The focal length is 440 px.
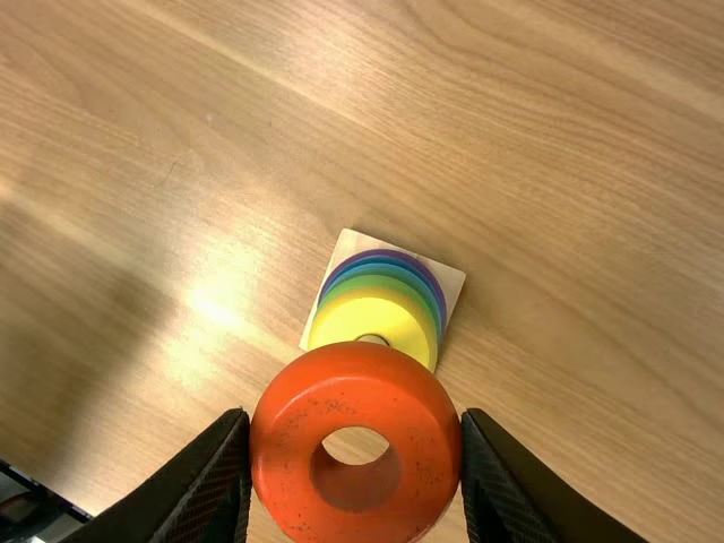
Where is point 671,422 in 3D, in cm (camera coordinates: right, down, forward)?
(20.9, 9.8, 28.6)

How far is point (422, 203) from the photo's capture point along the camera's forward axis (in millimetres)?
294

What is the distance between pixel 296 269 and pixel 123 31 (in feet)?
0.685

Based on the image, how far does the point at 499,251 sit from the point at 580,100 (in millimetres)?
111

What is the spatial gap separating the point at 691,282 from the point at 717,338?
4.0 centimetres

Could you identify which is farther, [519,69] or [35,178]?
[35,178]

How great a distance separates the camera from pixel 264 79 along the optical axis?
299 mm

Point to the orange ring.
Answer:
[356,511]

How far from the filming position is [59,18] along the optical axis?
1.016 feet

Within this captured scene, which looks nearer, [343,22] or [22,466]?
[343,22]

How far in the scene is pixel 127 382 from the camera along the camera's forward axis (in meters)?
0.316

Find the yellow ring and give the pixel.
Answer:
(390, 317)

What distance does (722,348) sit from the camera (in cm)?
28.2

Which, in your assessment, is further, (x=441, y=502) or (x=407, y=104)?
(x=407, y=104)

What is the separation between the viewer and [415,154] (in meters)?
0.293

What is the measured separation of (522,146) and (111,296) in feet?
0.995

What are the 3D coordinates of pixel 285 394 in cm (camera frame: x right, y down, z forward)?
(-1.4, 2.4, 8.6)

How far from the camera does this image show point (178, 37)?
0.994 feet

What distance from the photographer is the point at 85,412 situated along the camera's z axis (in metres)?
0.319
